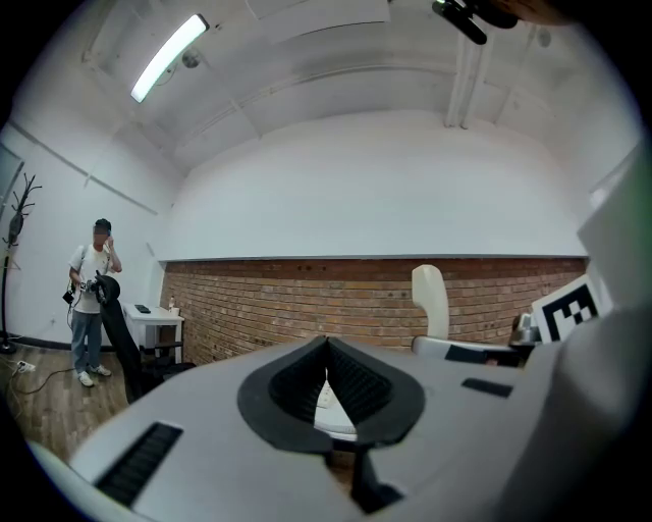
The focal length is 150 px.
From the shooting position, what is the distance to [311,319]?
3.357ft

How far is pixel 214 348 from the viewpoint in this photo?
116.3cm

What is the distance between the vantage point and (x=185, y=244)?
1.474 meters

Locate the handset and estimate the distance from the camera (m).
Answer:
(430, 302), 0.155 m

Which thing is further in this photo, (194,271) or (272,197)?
(194,271)

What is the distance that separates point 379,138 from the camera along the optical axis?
3.662 ft

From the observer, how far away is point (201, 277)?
4.709ft

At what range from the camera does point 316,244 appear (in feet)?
3.290

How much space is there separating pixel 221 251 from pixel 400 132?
6.473 feet

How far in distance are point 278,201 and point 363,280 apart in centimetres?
91.8

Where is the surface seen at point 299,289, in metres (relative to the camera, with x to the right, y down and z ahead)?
(-0.198, 0.207, 1.107)

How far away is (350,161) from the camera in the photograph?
1.118m

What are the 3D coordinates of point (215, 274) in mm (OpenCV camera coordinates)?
(-1134, 142, 1378)

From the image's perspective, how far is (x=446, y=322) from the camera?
145 millimetres

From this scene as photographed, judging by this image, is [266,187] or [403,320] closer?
[403,320]

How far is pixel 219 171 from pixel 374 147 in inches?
77.63

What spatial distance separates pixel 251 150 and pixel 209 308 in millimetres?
1925

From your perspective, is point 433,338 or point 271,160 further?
point 271,160
